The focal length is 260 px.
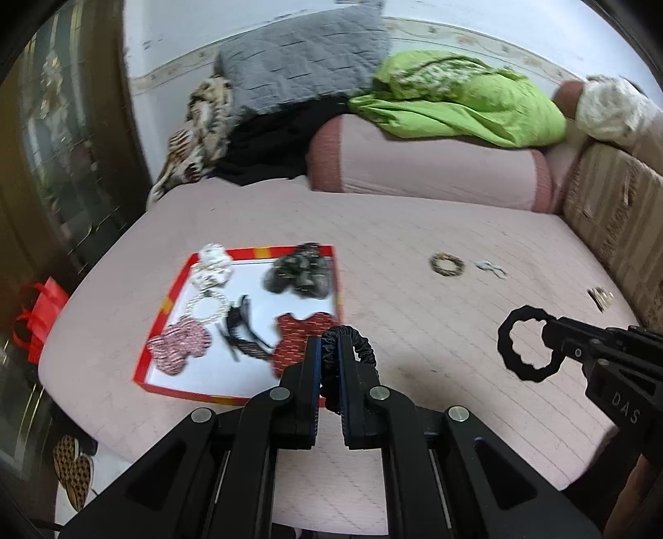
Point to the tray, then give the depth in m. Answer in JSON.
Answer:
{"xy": [159, 327], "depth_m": 0.308}

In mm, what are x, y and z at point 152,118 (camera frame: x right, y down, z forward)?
(-856, -768, 825)

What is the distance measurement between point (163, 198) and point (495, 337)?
98.5 centimetres

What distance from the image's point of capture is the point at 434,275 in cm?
41.0

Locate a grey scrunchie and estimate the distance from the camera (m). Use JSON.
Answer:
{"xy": [298, 277], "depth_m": 0.353}

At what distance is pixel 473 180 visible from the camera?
614 millimetres

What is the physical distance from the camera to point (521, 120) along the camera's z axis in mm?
487

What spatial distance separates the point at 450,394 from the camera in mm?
251

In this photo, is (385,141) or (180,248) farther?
(385,141)

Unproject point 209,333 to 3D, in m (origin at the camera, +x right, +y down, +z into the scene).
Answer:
(-0.167, 0.077, 0.321)

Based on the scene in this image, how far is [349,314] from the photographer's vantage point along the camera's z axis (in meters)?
0.356

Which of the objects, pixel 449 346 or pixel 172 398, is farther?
pixel 449 346

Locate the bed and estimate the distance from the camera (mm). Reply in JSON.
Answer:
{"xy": [414, 231], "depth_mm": 512}

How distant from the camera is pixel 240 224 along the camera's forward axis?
554 mm

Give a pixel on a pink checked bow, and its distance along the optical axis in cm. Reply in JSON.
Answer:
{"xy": [178, 346], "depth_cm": 27.1}

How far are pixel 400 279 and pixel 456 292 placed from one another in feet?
0.323

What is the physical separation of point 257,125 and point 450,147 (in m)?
0.595

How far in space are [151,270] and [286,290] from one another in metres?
0.317

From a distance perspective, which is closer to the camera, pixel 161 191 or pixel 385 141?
pixel 385 141

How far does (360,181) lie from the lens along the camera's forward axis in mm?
677

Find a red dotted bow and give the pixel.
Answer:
(304, 331)

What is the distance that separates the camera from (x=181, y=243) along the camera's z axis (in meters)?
0.514
